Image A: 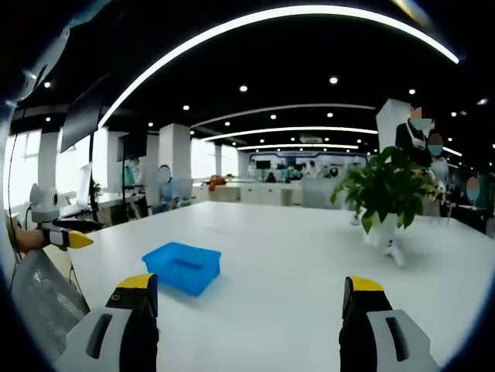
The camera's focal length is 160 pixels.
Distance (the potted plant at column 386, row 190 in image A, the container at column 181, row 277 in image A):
55.6 cm.
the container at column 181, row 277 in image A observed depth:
27.8 cm.
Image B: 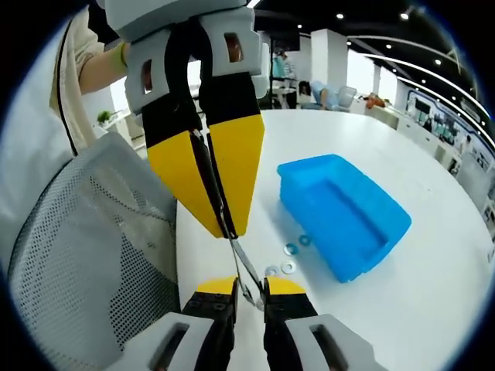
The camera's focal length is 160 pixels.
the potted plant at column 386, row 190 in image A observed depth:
34.2 cm.
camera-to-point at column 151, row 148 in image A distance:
399.3 cm.
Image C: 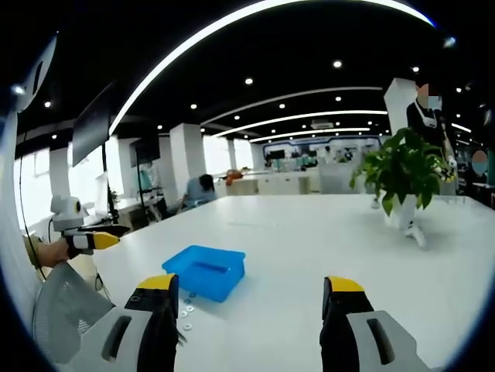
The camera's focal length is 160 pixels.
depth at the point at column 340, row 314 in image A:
20.5 cm.
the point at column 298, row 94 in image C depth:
308.2 cm.
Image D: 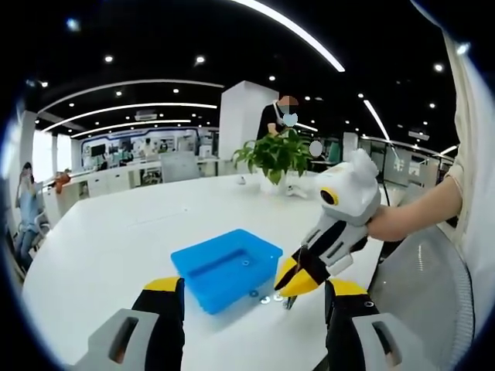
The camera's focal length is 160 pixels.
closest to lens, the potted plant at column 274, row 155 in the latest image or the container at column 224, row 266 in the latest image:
The container.
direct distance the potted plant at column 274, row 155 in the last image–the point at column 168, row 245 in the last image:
54.5 cm.
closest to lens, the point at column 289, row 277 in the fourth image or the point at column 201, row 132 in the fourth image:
The point at column 289, row 277 in the fourth image.
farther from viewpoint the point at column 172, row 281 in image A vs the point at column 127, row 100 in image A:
The point at column 127, row 100 in image A.
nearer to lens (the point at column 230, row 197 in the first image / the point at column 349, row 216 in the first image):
The point at column 349, row 216 in the first image.
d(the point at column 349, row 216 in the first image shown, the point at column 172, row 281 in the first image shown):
91.8 cm.
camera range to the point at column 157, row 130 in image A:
397.6 cm.
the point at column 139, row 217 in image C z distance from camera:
226.9 cm.
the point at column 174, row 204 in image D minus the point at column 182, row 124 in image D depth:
-385.7 cm.
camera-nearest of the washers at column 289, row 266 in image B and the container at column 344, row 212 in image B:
The washers.
